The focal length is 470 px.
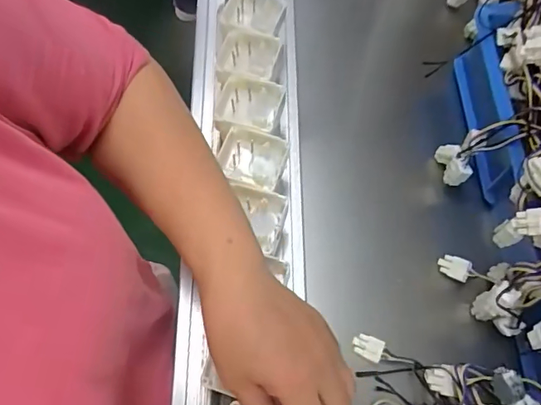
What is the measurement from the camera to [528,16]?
1.679 feet

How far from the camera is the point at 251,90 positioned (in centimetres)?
41.7

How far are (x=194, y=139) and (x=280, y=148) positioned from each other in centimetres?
8.3

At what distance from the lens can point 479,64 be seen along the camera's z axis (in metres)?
0.637

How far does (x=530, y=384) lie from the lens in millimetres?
395

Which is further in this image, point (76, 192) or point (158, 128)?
point (158, 128)

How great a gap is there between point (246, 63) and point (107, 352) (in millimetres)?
298

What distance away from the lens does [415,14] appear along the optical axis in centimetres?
87.8

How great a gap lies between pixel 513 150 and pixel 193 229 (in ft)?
1.195

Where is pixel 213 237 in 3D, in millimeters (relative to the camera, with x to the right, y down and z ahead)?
(-36, 22, 298)

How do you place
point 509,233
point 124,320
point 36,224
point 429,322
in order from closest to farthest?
point 36,224, point 124,320, point 509,233, point 429,322

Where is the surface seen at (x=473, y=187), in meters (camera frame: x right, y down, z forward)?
(0.242, -0.017, 0.559)

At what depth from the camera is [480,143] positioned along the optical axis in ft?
1.664

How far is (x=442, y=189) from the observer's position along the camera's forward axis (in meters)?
0.586

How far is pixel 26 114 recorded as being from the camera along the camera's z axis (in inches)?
9.53

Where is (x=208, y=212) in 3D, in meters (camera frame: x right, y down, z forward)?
(-0.040, 0.006, 0.307)

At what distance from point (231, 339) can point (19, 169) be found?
14.9 cm

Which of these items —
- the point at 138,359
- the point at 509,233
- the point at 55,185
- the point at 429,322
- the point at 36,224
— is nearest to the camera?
the point at 36,224

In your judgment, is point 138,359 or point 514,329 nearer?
point 138,359

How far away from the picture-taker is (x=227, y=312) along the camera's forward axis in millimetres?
285

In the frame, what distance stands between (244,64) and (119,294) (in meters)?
0.268

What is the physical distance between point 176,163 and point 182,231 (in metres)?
0.046
